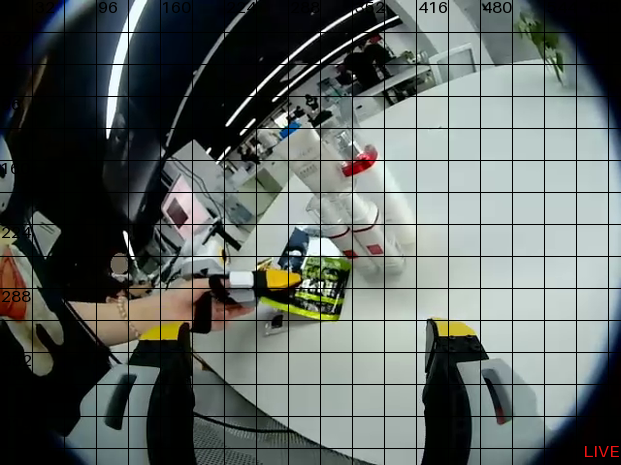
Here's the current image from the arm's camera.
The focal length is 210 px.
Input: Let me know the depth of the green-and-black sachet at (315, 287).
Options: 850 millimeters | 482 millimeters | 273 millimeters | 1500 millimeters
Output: 273 millimeters
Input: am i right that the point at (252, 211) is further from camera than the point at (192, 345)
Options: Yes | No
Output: Yes
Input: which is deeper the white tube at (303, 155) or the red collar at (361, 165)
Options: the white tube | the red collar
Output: the white tube
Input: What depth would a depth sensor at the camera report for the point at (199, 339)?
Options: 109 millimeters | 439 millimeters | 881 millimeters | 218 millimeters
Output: 439 millimeters
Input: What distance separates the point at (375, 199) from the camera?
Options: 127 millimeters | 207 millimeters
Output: 207 millimeters
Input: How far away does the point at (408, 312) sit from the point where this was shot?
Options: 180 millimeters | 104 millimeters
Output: 180 millimeters
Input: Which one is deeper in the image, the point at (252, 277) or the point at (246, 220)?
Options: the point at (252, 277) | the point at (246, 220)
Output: the point at (246, 220)
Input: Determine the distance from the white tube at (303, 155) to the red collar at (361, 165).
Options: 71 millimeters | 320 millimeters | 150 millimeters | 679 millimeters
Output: 71 millimeters
